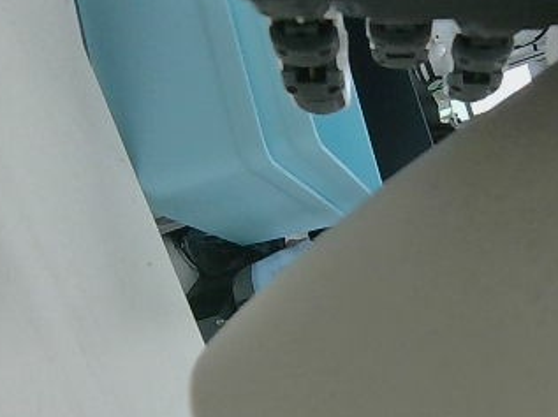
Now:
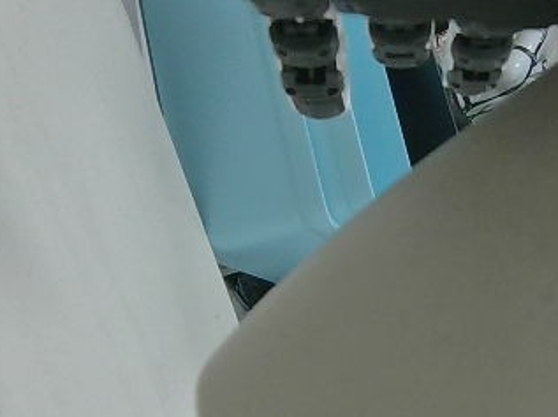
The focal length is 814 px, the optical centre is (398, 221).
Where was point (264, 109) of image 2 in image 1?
[197, 44]
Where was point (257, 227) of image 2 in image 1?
[193, 171]
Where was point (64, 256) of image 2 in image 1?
out of view
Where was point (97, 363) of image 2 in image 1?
[3, 307]
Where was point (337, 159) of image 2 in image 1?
[276, 96]
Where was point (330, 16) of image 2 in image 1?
on the gripper
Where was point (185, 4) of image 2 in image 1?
out of view
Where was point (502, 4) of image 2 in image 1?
on the gripper
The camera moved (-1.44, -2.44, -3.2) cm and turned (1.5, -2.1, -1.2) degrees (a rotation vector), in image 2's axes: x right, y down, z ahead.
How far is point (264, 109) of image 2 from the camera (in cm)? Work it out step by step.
Same point in image 1: (197, 44)
Lens distortion: small
Without the rotation = (197, 44) rotated by (-1.5, 2.1, 1.2) degrees = (233, 64)
Disparity in y = 64 - 109 = -45 px
Pixels from centre = 64 - 221 = -157 px
Depth = (focal length · move down - pixels from centre · move ahead) / disparity = (814 · (-2.44) - (-157) · (-3.2)) / (-45) = (-1986.16 - 502.4) / (-45) = -2488.56 / (-45) = 55.3 cm
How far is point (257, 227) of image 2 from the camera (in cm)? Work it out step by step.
Same point in image 1: (193, 171)
Lens distortion: small
Without the rotation = (193, 171) rotated by (-1.5, 2.1, 1.2) degrees = (226, 189)
Disparity in y = 189 - 227 = -38 px
Pixels from centre = 189 - 221 = -32 px
Depth = (focal length · move down - pixels from centre · move ahead) / disparity = (814 · (-2.44) - (-32) · (-3.2)) / (-38) = (-1986.16 - 102.4) / (-38) = -2088.56 / (-38) = 55.0 cm
